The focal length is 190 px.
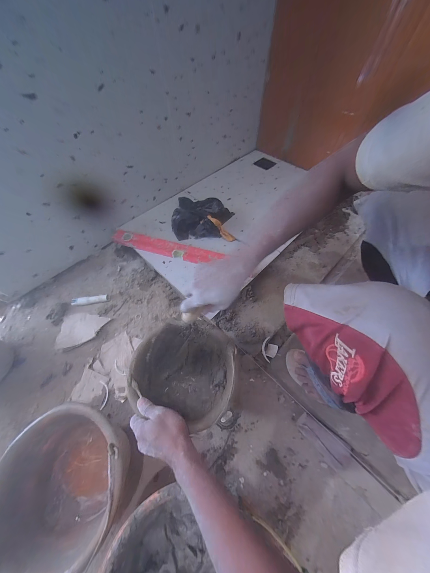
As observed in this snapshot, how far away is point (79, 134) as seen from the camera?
576mm

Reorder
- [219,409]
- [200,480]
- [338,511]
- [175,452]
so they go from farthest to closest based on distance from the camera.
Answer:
[338,511] → [219,409] → [175,452] → [200,480]

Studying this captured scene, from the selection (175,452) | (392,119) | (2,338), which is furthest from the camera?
(2,338)

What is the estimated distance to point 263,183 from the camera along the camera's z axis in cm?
102.6

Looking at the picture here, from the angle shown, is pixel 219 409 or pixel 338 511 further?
pixel 338 511

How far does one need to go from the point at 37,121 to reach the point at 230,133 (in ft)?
2.824

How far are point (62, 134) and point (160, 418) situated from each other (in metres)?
0.790

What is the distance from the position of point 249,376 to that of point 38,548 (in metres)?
0.526

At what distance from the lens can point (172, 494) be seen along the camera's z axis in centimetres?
31.6

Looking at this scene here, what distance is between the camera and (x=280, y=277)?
2.354 feet

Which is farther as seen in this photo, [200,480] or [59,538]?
[59,538]

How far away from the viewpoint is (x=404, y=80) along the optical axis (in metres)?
0.836

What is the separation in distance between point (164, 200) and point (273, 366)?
2.897ft

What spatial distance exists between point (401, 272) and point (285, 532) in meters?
0.633

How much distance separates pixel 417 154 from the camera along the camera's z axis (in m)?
0.211

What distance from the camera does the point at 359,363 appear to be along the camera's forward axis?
0.642ft

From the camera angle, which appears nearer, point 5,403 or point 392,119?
point 392,119

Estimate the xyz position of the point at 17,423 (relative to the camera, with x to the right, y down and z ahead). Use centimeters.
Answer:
(-57.1, 39.7, 54.4)

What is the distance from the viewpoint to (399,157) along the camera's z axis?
0.224 metres

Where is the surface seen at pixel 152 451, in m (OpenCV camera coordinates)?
(-0.104, 0.276, 0.314)

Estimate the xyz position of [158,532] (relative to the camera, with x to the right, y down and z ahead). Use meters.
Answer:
(-0.101, 0.440, 0.335)

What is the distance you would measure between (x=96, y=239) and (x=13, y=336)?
457 mm

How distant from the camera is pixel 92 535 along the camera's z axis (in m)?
0.375
